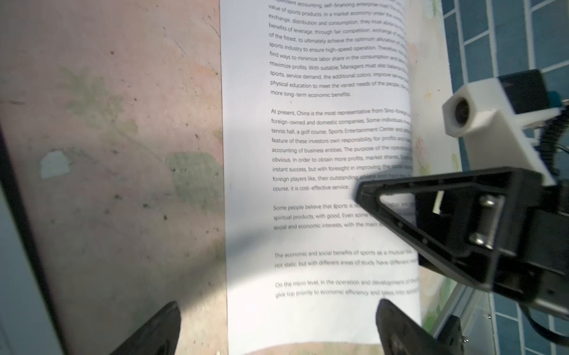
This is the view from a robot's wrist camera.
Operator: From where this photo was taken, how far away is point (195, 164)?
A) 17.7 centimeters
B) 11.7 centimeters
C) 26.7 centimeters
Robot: B) 11.7 centimeters
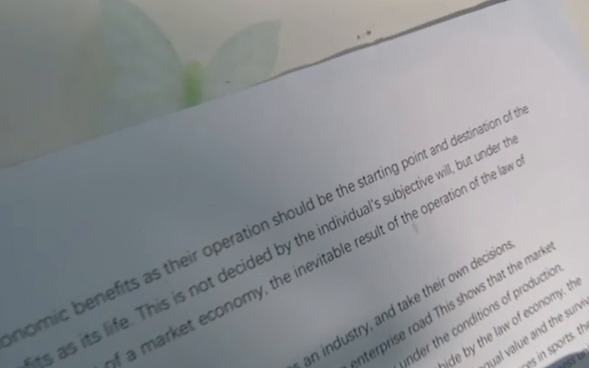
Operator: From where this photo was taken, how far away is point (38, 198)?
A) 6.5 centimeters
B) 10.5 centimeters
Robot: B) 10.5 centimeters
